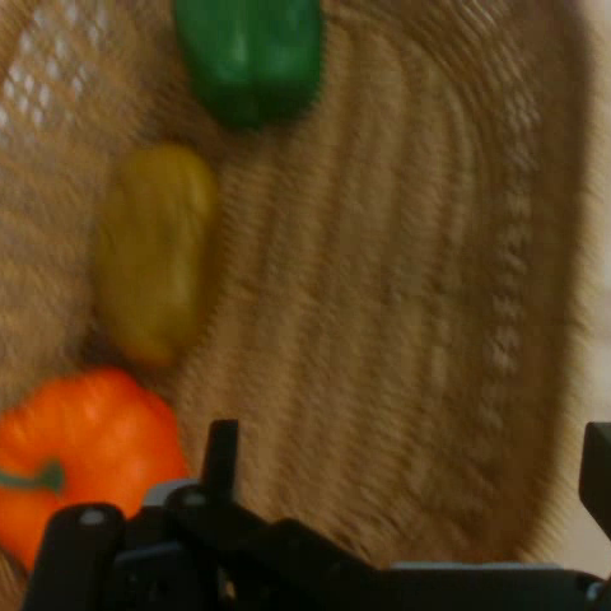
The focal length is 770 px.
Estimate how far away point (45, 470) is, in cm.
30.4
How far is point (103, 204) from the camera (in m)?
0.320
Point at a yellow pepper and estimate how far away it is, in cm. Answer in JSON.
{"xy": [154, 255], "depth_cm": 30.3}
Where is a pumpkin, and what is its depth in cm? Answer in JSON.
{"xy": [82, 460], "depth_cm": 29.8}
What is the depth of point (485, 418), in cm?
30.4
